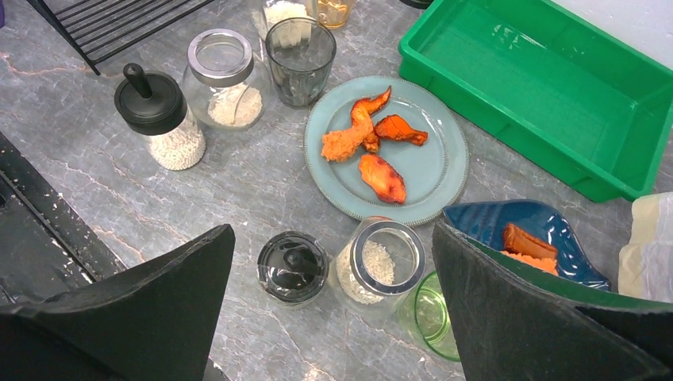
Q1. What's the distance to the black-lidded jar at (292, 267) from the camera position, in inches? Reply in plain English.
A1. The distance from the camera to the black-lidded jar at (292, 267) is 11.3 inches.

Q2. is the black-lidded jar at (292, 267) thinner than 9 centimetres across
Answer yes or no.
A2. Yes.

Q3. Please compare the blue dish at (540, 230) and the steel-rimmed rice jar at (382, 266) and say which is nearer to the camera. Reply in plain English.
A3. Of the blue dish at (540, 230) and the steel-rimmed rice jar at (382, 266), the one in front from the camera's view is the steel-rimmed rice jar.

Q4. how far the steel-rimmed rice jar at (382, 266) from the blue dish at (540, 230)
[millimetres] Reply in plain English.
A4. Taking depth into account, the steel-rimmed rice jar at (382, 266) and the blue dish at (540, 230) are 247 millimetres apart.

